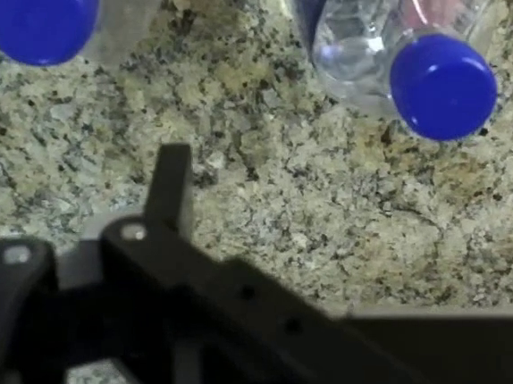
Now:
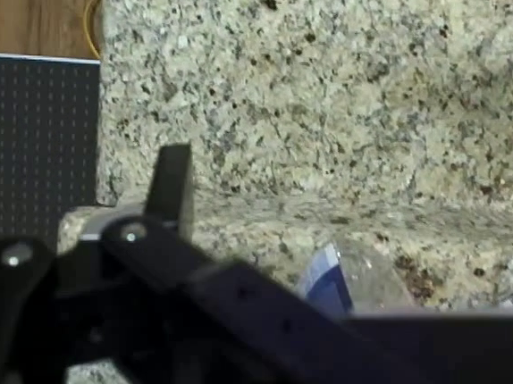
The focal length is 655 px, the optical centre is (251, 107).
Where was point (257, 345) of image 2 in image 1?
on the gripper
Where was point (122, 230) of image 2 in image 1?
on the gripper
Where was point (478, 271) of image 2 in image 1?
out of view
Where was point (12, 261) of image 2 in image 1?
on the gripper
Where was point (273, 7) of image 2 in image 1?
out of view
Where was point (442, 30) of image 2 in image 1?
out of view
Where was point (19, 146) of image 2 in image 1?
out of view
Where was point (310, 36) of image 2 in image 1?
out of view
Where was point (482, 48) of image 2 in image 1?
out of view
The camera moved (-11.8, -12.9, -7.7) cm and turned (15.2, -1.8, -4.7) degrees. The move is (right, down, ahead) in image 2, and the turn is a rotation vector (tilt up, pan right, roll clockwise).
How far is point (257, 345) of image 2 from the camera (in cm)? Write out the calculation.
Match in image 1: it moves with the camera, so can't triangulate
Depth by eye ~ 8.1 cm
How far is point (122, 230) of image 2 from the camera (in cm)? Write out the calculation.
Match in image 1: it moves with the camera, so can't triangulate
Depth by eye ~ 11.4 cm
